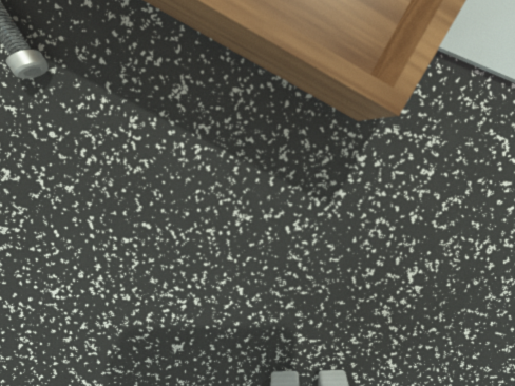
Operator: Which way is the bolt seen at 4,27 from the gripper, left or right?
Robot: Left.
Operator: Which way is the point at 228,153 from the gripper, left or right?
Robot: Left.
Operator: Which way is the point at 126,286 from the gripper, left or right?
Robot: Left.
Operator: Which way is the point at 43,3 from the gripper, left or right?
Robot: Left.
